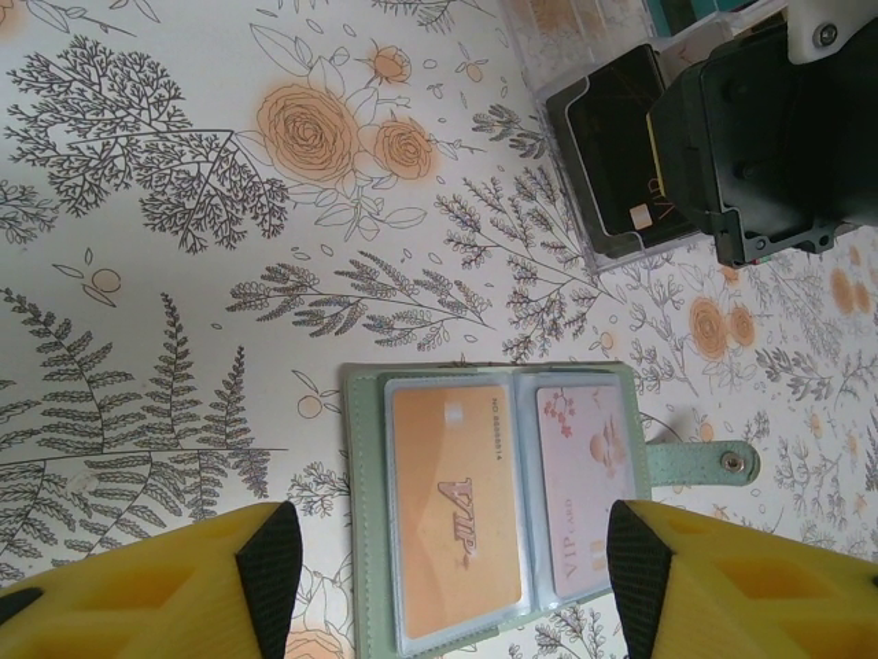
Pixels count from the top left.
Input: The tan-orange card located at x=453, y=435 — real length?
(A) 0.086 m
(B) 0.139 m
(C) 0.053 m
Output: (A)
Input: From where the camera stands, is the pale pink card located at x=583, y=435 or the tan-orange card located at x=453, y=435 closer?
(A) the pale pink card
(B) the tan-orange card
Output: (B)
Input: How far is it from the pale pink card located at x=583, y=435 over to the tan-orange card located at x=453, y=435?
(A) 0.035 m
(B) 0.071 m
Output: (B)
